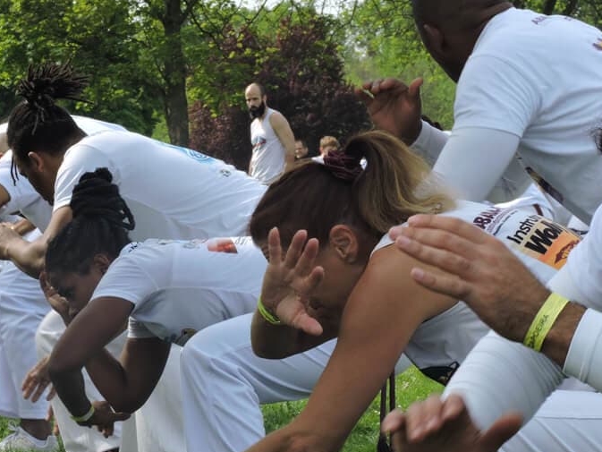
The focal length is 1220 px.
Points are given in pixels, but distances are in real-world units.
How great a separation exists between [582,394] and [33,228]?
16.2ft

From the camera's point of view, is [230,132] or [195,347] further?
[230,132]

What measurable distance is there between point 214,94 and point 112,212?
67.3ft

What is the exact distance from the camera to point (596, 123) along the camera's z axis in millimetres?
4540

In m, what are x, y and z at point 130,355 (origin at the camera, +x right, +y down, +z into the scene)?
(-0.71, 0.54, 5.08)

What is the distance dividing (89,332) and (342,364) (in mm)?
2165

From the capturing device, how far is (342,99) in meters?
42.5

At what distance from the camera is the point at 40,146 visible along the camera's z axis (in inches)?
225

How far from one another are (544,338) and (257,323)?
1.58 metres

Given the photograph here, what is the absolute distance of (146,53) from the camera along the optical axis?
2437cm

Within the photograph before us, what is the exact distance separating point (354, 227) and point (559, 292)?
814 mm

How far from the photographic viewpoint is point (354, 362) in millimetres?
2899

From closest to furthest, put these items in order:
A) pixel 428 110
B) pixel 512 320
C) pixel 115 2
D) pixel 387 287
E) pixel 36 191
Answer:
1. pixel 512 320
2. pixel 387 287
3. pixel 36 191
4. pixel 115 2
5. pixel 428 110

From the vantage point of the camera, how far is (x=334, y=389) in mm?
2896

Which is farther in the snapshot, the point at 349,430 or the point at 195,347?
the point at 195,347

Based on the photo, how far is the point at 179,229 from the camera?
571 cm

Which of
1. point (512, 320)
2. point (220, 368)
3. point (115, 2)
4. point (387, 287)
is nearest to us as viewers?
point (512, 320)

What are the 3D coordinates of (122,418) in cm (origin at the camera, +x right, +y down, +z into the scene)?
(-81, 87, 550)

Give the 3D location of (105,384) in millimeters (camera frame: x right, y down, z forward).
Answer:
(-801, 647, 4976)

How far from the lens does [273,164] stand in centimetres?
1641

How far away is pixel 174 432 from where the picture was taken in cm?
569

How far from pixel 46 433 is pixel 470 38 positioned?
12.0 feet

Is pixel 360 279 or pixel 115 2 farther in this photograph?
pixel 115 2
